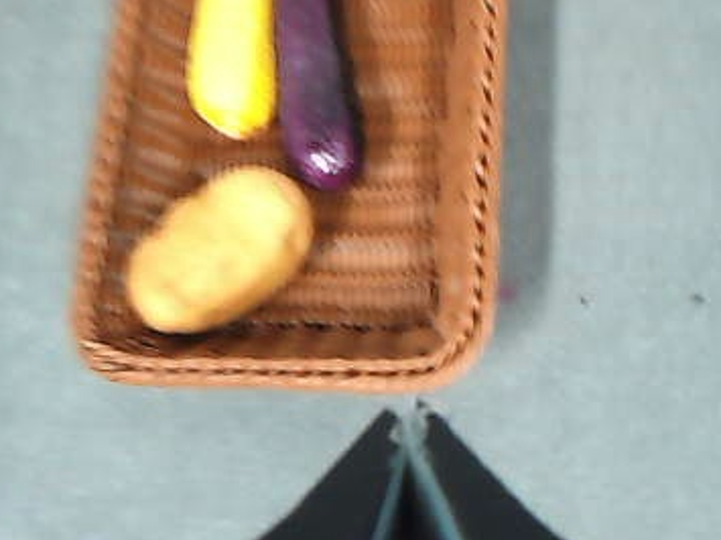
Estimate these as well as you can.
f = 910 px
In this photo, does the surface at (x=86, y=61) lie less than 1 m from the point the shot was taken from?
Yes
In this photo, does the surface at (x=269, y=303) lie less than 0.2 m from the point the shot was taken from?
No
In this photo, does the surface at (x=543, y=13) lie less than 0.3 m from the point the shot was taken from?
No
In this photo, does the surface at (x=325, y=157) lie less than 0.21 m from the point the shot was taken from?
No
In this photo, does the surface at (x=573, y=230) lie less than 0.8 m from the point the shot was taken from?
Yes
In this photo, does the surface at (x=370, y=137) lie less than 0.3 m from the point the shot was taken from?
No
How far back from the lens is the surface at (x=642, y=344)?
0.422 m
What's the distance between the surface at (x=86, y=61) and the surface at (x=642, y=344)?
0.342 m
